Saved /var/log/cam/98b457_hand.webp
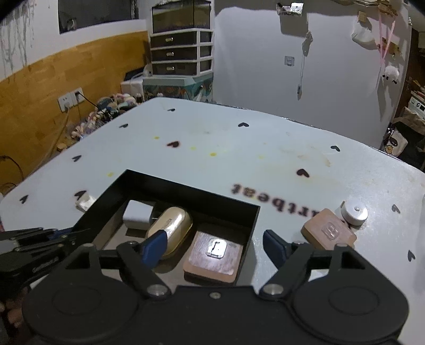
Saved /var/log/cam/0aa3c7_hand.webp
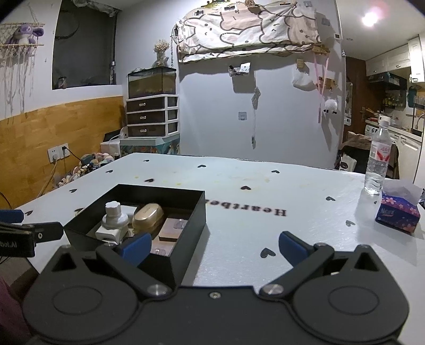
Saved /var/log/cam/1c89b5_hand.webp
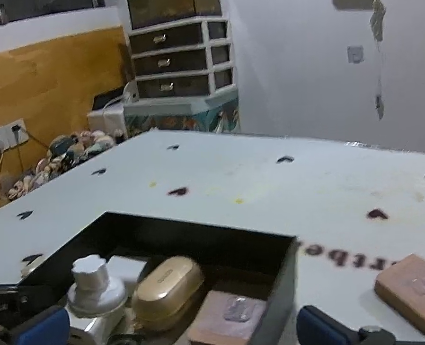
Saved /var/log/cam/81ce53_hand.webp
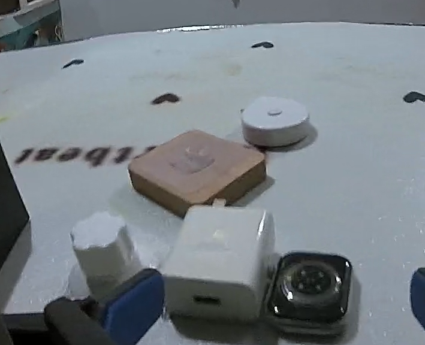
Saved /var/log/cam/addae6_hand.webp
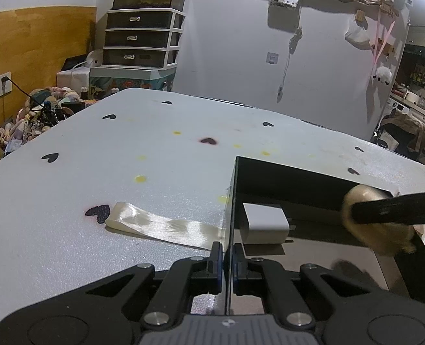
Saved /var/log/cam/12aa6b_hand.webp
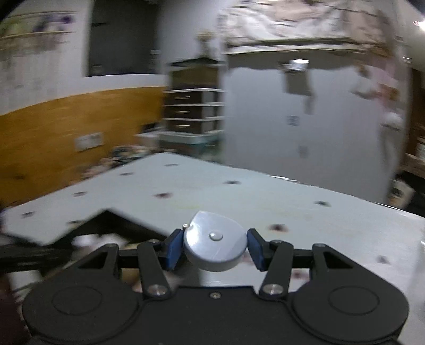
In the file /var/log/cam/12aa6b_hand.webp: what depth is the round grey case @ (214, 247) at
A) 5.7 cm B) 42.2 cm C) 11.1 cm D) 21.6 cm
C) 11.1 cm
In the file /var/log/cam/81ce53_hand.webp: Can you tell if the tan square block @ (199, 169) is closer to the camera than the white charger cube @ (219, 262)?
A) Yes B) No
B) No
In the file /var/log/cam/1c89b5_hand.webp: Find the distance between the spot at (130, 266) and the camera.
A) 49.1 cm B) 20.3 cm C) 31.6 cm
C) 31.6 cm
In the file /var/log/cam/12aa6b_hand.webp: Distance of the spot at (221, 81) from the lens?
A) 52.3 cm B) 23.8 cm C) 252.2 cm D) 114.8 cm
D) 114.8 cm
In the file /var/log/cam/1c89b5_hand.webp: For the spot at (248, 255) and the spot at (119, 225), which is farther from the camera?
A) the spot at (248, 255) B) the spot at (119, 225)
B) the spot at (119, 225)
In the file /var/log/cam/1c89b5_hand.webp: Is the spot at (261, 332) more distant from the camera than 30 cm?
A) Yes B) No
B) No
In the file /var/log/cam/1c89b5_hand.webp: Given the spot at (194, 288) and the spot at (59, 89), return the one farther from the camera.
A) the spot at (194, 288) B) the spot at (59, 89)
B) the spot at (59, 89)
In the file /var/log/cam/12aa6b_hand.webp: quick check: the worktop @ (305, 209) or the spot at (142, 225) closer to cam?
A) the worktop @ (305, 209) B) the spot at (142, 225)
B) the spot at (142, 225)
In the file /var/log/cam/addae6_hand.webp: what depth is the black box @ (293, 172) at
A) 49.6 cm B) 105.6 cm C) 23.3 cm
C) 23.3 cm
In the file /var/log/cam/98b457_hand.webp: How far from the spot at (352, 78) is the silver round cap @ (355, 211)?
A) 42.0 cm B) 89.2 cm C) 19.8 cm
B) 89.2 cm
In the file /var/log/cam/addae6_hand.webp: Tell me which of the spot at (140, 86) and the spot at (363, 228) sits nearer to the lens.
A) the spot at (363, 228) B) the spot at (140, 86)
A) the spot at (363, 228)
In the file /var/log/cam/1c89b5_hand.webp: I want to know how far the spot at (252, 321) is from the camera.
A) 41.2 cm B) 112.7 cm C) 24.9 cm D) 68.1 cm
C) 24.9 cm
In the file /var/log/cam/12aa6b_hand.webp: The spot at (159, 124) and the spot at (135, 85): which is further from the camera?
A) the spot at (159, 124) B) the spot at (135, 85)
A) the spot at (159, 124)
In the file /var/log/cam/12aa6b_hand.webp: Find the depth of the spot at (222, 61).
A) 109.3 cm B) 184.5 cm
A) 109.3 cm
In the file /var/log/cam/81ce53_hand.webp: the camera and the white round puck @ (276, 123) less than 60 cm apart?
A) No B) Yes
B) Yes
